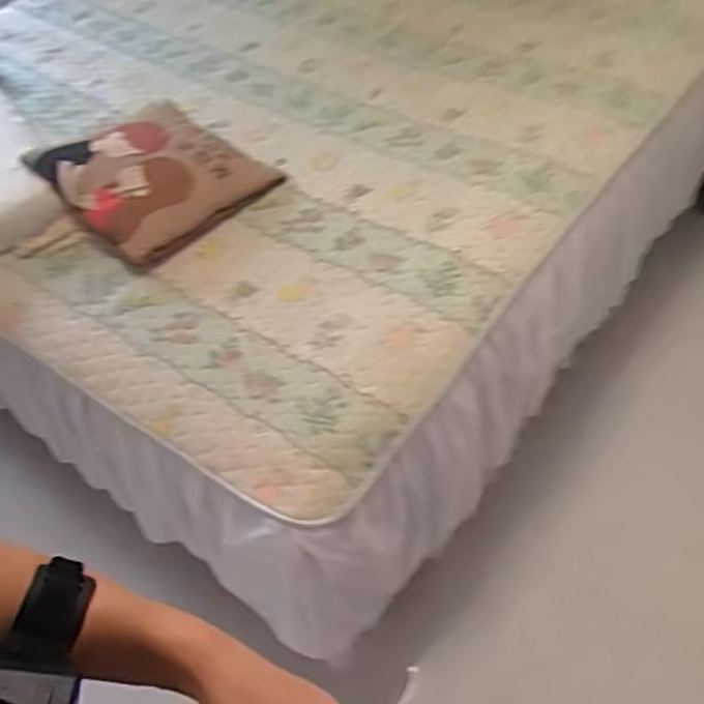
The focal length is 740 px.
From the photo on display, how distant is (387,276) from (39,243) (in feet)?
2.126

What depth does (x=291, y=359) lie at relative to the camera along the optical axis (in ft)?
3.866

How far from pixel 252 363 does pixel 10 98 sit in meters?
1.003

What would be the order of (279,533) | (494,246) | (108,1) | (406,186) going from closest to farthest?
1. (279,533)
2. (494,246)
3. (406,186)
4. (108,1)

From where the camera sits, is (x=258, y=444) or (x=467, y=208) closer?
(x=258, y=444)

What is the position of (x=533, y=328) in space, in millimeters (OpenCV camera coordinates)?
(318, -41, 1302)

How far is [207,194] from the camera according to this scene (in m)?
1.408

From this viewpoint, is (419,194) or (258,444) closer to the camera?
(258,444)

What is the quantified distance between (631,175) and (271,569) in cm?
97.7

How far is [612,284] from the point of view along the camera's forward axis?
4.918 ft

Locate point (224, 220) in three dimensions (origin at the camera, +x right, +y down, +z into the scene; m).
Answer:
(-0.237, -0.245, 1.379)

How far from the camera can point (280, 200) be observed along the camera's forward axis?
143.7 centimetres

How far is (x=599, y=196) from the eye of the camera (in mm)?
1384

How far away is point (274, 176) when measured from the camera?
1.463m

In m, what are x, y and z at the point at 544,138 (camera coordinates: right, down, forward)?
(0.396, -0.441, 1.534)

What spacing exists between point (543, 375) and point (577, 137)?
0.506 meters

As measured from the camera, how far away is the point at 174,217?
4.340 ft

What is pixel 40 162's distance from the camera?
1.363m

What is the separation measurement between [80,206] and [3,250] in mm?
166

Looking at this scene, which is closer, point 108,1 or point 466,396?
point 466,396

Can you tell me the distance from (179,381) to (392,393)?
1.095 feet

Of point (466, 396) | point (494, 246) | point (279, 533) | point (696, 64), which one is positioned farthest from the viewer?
point (696, 64)

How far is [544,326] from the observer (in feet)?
4.444
